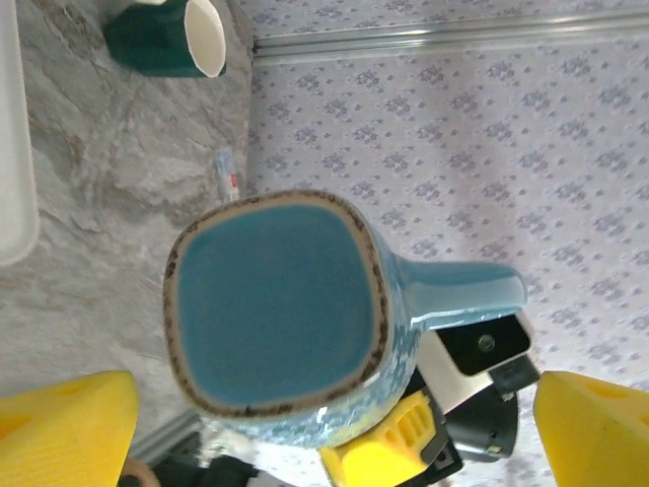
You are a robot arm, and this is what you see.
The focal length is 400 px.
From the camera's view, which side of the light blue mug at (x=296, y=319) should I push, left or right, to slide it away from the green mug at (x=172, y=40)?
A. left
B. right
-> A. left
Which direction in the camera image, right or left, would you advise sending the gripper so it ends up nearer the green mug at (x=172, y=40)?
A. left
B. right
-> A. left
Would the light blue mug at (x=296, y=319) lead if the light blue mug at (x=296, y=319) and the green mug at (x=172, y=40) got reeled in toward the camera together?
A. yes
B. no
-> A. yes
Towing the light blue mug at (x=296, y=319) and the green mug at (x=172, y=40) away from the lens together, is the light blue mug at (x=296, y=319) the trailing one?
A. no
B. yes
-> B. yes
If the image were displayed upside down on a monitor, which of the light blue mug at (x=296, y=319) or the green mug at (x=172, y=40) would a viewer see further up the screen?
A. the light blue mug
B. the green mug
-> A. the light blue mug
